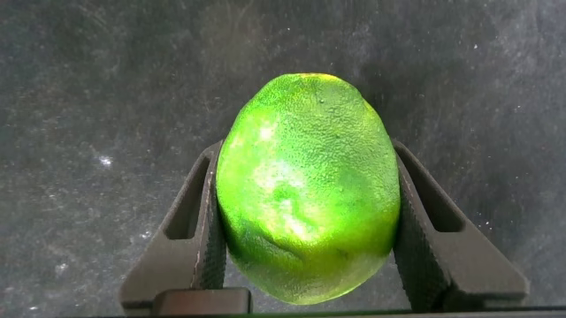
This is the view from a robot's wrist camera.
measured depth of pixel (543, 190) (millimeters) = 179
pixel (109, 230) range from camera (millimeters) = 127
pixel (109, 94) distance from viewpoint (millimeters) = 116
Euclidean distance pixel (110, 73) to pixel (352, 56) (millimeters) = 105
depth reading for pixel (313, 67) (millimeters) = 132
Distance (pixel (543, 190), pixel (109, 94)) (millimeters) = 250
